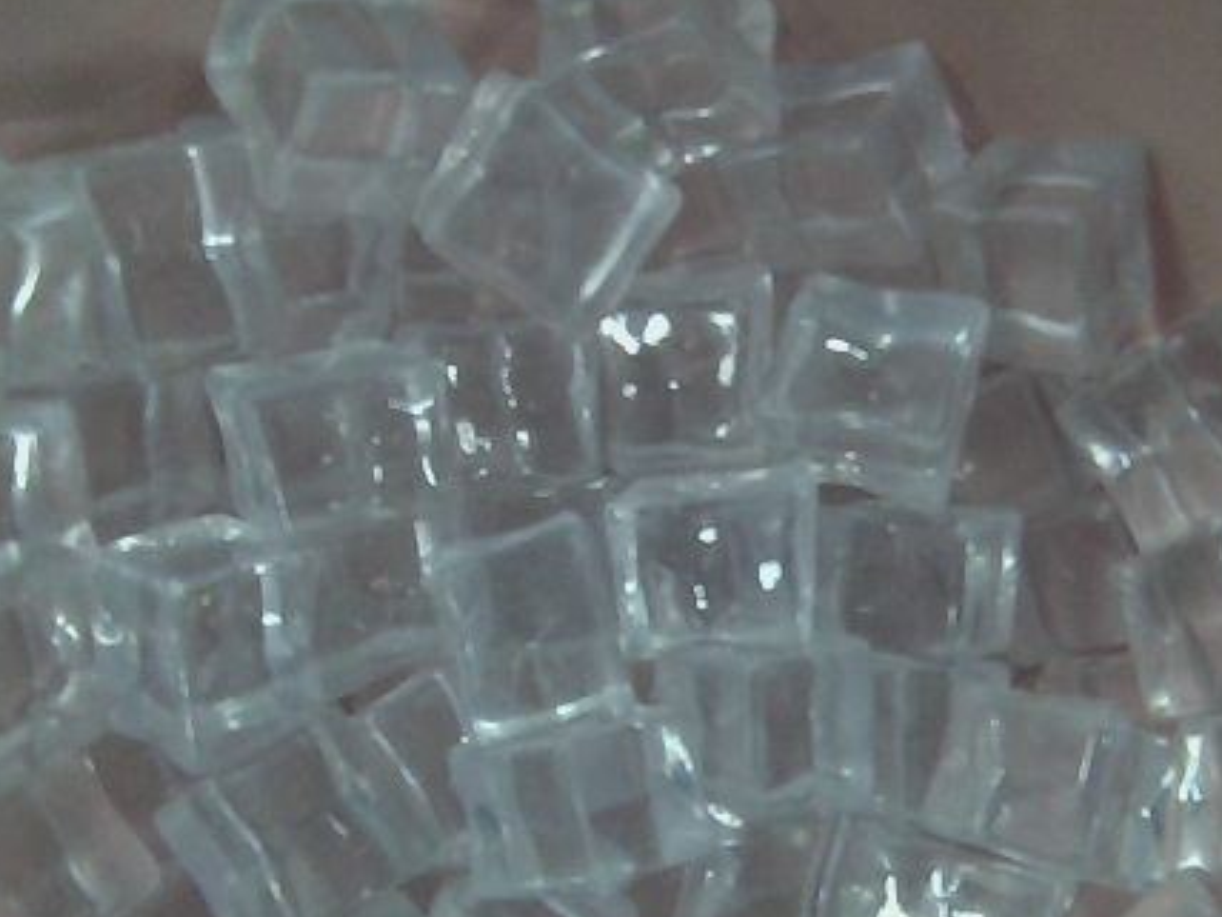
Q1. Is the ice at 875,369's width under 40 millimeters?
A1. yes

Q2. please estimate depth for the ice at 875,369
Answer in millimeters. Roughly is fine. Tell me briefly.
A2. The ice at 875,369 sits 188 millimeters from the camera.

